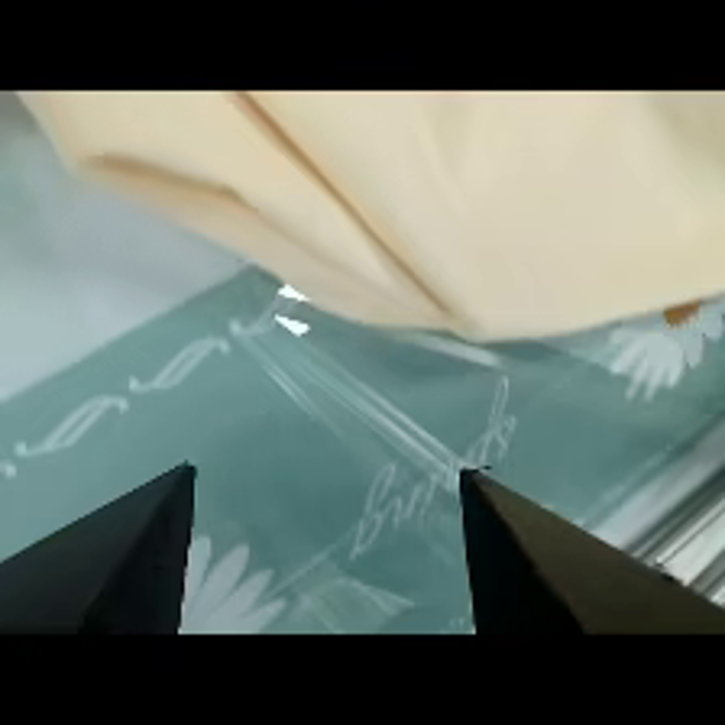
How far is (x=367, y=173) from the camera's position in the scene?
0.24 meters

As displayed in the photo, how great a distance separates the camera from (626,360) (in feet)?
1.27

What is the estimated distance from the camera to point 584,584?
0.260ft

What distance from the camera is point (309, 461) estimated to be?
280mm

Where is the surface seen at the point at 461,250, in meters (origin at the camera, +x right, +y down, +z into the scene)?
(0.044, -0.045, 0.279)

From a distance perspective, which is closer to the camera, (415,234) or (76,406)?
(76,406)

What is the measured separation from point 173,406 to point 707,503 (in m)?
0.42

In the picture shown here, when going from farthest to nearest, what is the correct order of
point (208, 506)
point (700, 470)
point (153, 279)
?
1. point (700, 470)
2. point (208, 506)
3. point (153, 279)

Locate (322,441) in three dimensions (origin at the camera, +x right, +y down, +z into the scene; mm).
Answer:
(-6, 24, 279)

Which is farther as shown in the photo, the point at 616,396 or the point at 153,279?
the point at 616,396

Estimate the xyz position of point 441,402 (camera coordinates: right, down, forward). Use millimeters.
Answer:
(42, 11, 312)

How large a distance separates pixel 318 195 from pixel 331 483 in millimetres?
111

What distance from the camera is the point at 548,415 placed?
14.36 inches

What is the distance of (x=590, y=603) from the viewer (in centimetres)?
7.5

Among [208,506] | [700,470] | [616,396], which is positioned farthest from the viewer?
[700,470]

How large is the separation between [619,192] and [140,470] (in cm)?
22.1

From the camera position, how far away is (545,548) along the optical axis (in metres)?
0.09

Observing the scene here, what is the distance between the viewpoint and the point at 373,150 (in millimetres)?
239

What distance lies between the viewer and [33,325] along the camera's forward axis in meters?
0.20

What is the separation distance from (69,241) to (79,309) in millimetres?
19

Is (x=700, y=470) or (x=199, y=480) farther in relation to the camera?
(x=700, y=470)

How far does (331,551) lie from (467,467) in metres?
0.07

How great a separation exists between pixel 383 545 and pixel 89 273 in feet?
0.60
